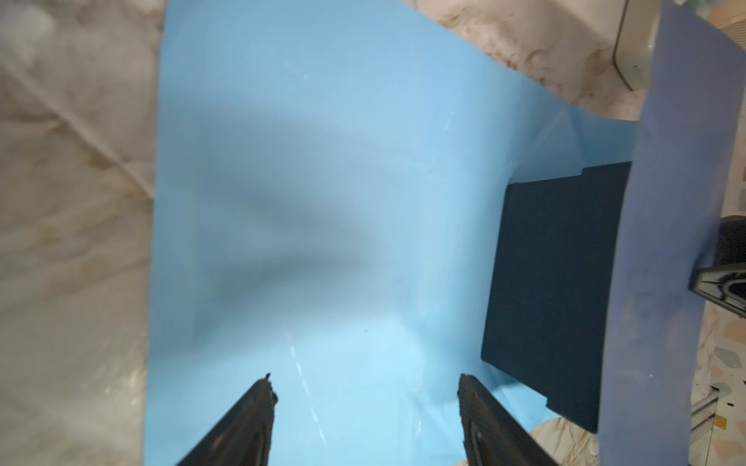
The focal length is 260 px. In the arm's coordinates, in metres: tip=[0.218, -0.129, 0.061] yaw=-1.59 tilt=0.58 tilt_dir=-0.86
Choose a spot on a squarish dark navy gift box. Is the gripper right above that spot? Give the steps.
Squarish dark navy gift box: at (552, 282)
Going straight down, the gripper lands at: (320, 337)
Offset right in the picture ≈ 0.135 m
Offset up in the picture ≈ 0.024 m
Picture right, in the arm's axes = (cos(yaw), sin(yaw)) = (cos(-1.59), sin(-1.59)) = (-0.019, -1.000)
Picture up, in the arm's axes = (-sin(yaw), cos(yaw)) = (1.000, -0.019)
Move = offset right × picture right + offset up × picture up = 0.135 × (-0.019, -1.000) + 0.024 × (1.000, -0.019) = (0.021, -0.135) m
Goal = tip + move = (0.218, -0.129) + (0.021, -0.135) = (0.239, -0.264) m
Length of the move = √(0.021² + (-0.135)²) = 0.137 m
Lined up (within 0.02 m)? 0.137 ≥ 0.02, so no
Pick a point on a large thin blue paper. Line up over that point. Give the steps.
Large thin blue paper: at (322, 202)
Going straight down, the gripper lands at: (320, 337)
Offset right in the picture ≈ 0.002 m
Offset up in the picture ≈ 0.069 m
Picture right, in the arm's axes = (cos(yaw), sin(yaw)) = (cos(-1.59), sin(-1.59)) = (-0.019, -1.000)
Picture up, in the arm's axes = (-sin(yaw), cos(yaw)) = (1.000, -0.019)
Move = offset right × picture right + offset up × picture up = 0.002 × (-0.019, -1.000) + 0.069 × (1.000, -0.019) = (0.069, -0.003) m
Goal = tip + move = (0.218, -0.129) + (0.069, -0.003) = (0.287, -0.132) m
Length of the move = √(0.069² + (-0.003)²) = 0.069 m
Lined up already (within 0.02 m)? 0.069 ≥ 0.02, so no
